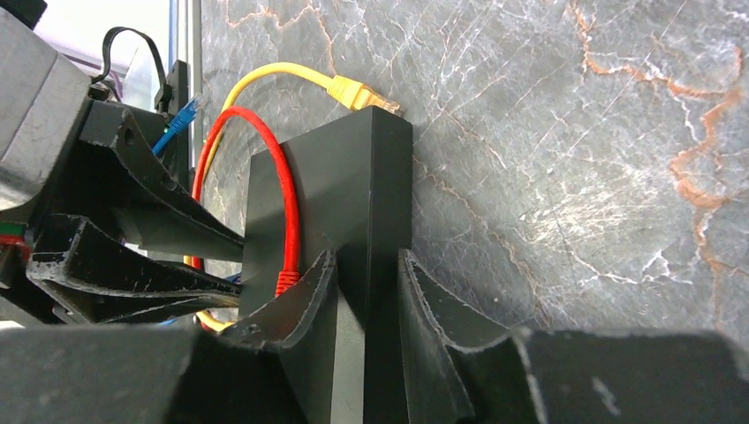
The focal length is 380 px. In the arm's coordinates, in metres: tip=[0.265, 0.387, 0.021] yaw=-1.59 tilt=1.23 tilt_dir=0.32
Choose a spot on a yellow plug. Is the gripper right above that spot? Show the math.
Yellow plug: at (350, 92)
Spot straight below the gripper: (369, 257)
Offset right in the picture ≈ -0.020 m
Offset up in the picture ≈ 0.082 m
Picture right, in the arm's axes = (cos(yaw), sin(yaw)) = (cos(-1.59), sin(-1.59)) = (-0.019, -1.000)
Picture up, in the arm's axes = (-sin(yaw), cos(yaw)) = (1.000, -0.019)
Move = offset right · picture right + offset up · picture up = -0.020 · (-0.019, -1.000) + 0.082 · (1.000, -0.019) = (0.082, 0.018) m
Goal = tip + move = (0.265, 0.387) + (0.082, 0.018) = (0.347, 0.405) m
Distance to move = √(0.082² + 0.018²) = 0.084 m
Lined up (within 0.02 m)? 0.084 ≥ 0.02, so no
